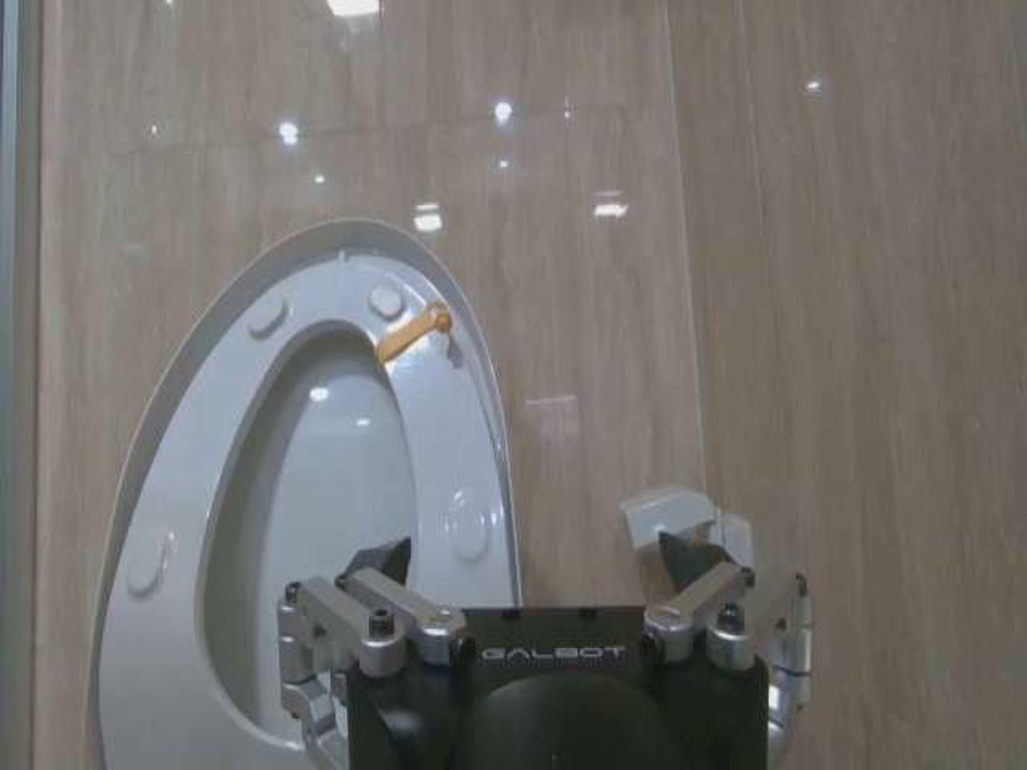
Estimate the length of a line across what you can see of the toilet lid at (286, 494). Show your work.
True span ≈ 37.6 cm
Edge pixels: (119, 496), (507, 493)
Span in pixels = √((507 - 119)² + (496 - 493)²) = 388 px
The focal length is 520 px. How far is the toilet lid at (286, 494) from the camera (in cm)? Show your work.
Depth = focal length · true span / span in pixels = 520 · 37.6 / 388 = 50.4 cm
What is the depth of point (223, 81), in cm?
86.8
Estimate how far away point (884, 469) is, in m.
0.397
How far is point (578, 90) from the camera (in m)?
0.869
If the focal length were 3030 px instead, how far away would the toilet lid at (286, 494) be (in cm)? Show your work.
Depth = focal length · true span / span in pixels = 3030 · 37.6 / 388 = 293.6 cm
